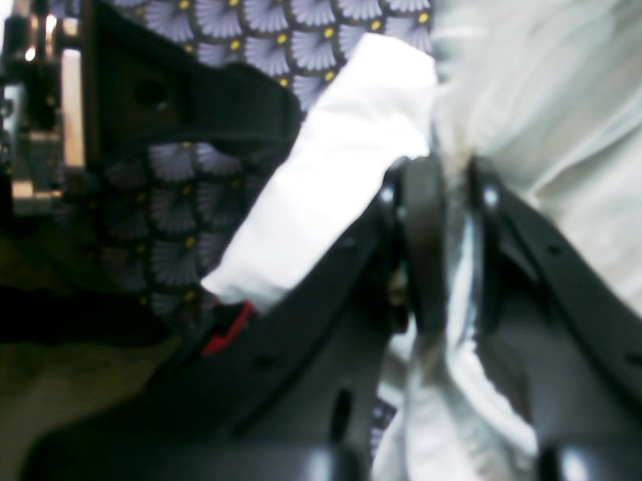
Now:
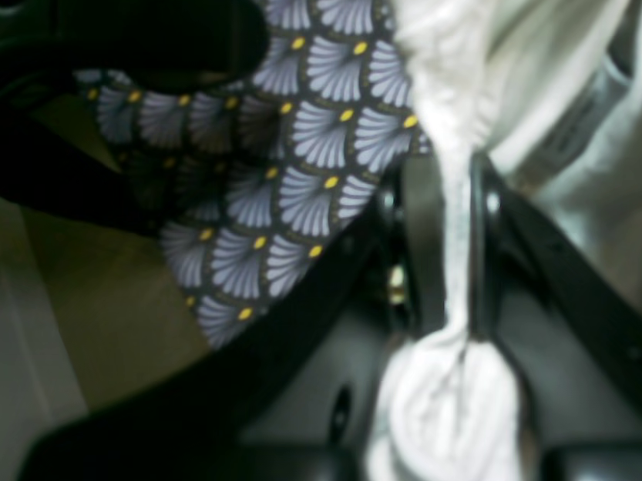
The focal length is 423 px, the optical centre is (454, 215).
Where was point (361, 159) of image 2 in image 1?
hidden
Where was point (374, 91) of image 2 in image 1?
hidden
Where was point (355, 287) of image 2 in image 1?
on the gripper
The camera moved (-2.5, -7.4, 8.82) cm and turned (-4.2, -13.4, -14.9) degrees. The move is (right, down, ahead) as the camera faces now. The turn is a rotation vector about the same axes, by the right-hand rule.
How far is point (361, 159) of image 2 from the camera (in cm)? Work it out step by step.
In image 1: hidden, so can't triangulate
Estimated depth ≈ 16.1 cm
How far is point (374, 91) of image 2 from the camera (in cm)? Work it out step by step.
In image 1: hidden, so can't triangulate
Estimated depth ≈ 16.2 cm
